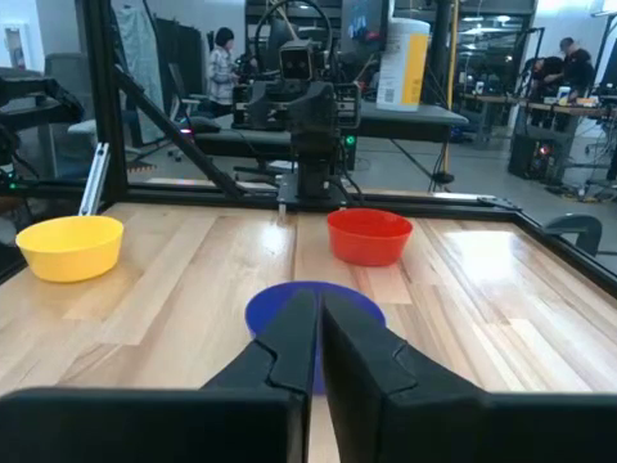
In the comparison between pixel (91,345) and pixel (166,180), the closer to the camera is pixel (91,345).
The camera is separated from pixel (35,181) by 79.8 centimetres.
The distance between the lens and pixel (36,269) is 46.1 centimetres.
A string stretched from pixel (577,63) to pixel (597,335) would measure 468.1 centimetres.
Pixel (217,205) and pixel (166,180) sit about 15.8 centimetres from each other.
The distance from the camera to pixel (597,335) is 44.6 centimetres.
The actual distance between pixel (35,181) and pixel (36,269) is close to 43.3 centimetres.
